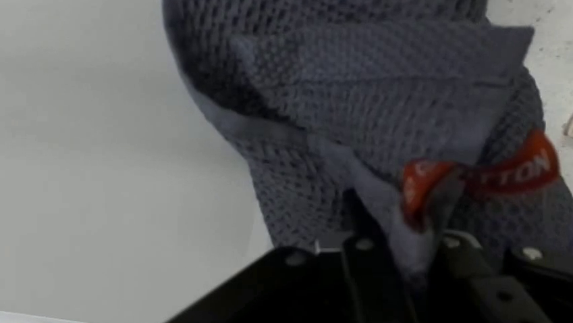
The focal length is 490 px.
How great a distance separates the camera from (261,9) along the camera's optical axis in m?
0.158

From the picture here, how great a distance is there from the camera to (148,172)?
310 millimetres

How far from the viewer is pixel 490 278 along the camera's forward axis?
0.339 feet

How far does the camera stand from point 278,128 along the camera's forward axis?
16.2 centimetres

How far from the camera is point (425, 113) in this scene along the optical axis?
138 millimetres

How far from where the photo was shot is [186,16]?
157 millimetres

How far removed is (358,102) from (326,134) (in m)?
0.015

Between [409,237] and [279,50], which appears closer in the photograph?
[409,237]

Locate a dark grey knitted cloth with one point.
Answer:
[292,13]

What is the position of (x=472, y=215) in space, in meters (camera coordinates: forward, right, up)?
(0.151, 0.057, -0.017)

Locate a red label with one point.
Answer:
(518, 169)

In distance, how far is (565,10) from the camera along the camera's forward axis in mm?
246

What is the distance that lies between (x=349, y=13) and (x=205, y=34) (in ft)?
0.152

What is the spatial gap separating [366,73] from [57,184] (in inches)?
9.67

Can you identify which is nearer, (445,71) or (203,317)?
(203,317)

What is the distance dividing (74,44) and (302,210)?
0.174m

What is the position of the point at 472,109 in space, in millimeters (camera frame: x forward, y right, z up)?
(134, 50, 14)

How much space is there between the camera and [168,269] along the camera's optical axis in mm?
358
